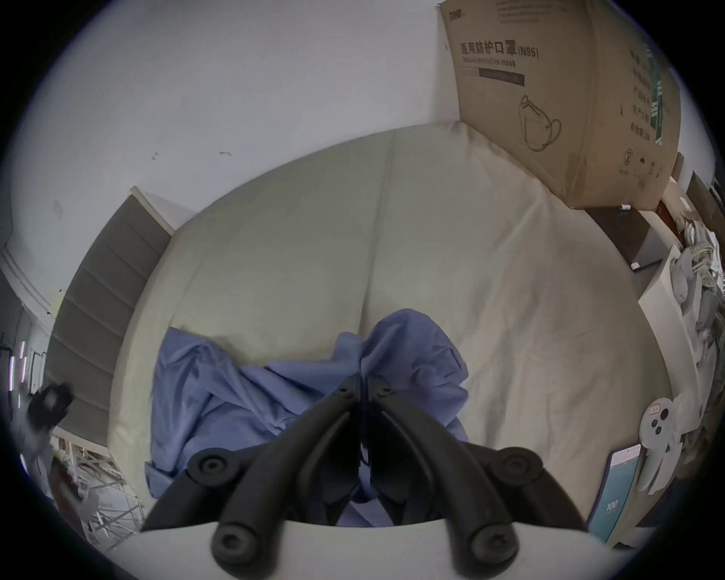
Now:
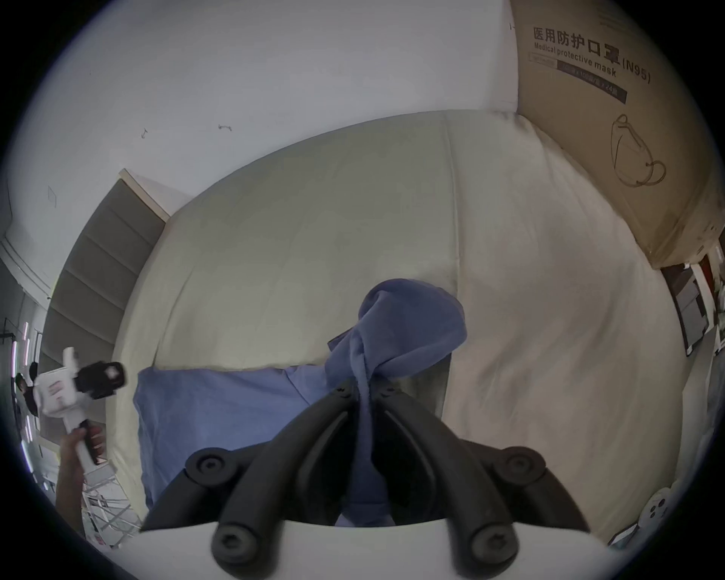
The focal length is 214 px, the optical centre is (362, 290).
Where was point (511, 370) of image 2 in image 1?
[411, 270]
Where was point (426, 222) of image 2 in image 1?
[362, 203]
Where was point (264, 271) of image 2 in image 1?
[260, 246]
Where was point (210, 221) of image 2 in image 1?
[216, 226]
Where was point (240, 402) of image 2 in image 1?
[237, 323]
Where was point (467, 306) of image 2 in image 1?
[382, 241]
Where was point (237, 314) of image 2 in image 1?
[240, 274]
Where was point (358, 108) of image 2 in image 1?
[329, 134]
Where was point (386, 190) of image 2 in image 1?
[341, 190]
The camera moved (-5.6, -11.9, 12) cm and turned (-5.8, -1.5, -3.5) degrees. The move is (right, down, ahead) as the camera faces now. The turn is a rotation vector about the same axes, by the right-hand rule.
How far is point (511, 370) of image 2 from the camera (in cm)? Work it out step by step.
Match in image 1: (411, 270)
Lens distortion: too large to triangulate
Depth ≈ 15.0 cm
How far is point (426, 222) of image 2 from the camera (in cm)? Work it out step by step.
Match in image 1: (362, 203)
Lens distortion: small
Corrected for the turn = (362, 203) rotated by (5.8, 1.5, 3.5) degrees = (374, 177)
Disparity in x = 374 − 426 = -52 px
Pixels from centre = 374 − 362 = 12 px
Depth = (focal length × move right − pixels from centre × move ahead) / disparity = (214 × (-5.6) − 12 × 12) / (-52) = (-1198.4 − 144) / (-52) = -1342.4 / (-52) = 25.8 cm
